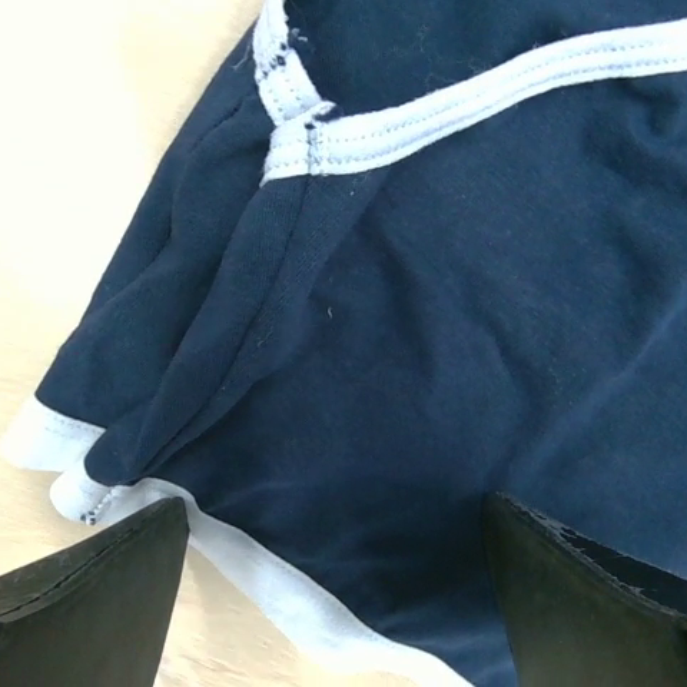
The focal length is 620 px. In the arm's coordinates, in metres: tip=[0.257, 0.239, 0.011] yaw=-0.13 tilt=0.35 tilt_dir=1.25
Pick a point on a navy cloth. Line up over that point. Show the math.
Navy cloth: pixel (590, 315)
Spot straight below the gripper: (332, 504)
Offset right in the image ≈ 0.056 m
Offset up in the image ≈ 0.046 m
Image right, in the arm's axes = (cos(yaw), sin(yaw)) = (cos(-0.13), sin(-0.13)) = (0.992, -0.130)
Image up, in the arm's axes = (-sin(yaw), cos(yaw)) = (0.130, 0.992)
Move = offset right × image right + offset up × image up = 0.056 × (0.992, -0.130) + 0.046 × (0.130, 0.992) = (0.062, 0.038) m
Target = tip + move = (0.257, 0.239) + (0.062, 0.038) = (0.319, 0.277) m
Distance to move = √(0.062² + 0.038²) = 0.073 m
Lined up to begin with (within 0.02 m)? 0.073 ≥ 0.02, so no
